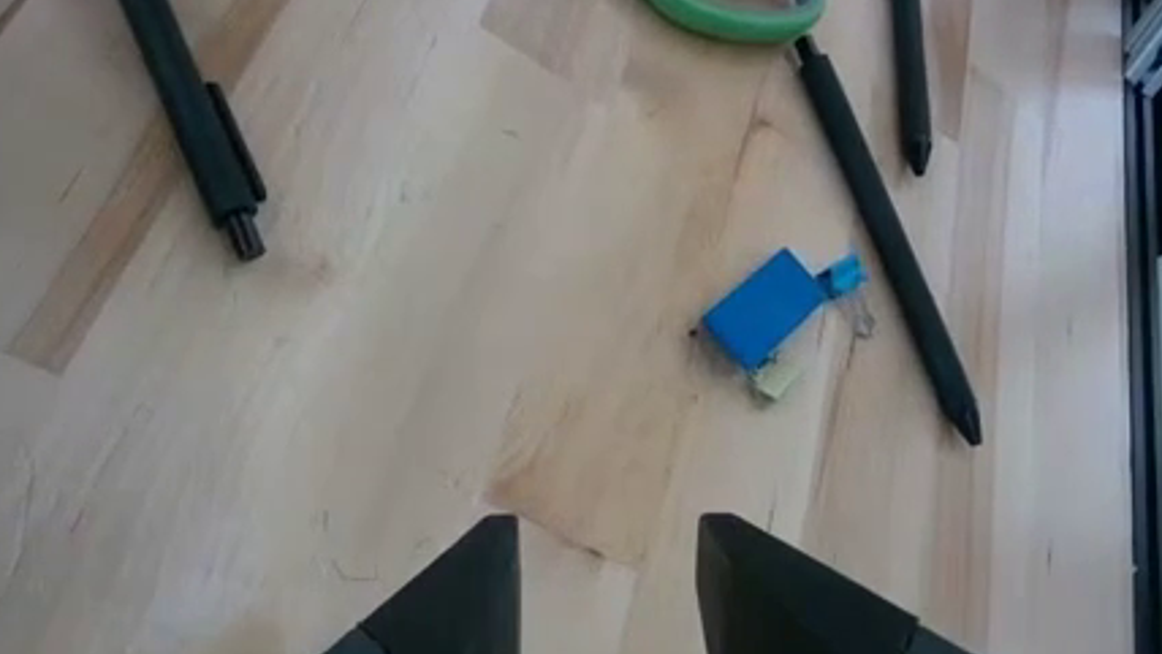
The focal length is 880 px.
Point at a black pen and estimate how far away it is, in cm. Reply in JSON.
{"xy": [938, 351], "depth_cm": 27.8}
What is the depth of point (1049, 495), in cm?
29.0
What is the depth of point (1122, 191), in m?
0.372
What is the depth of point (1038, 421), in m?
0.299
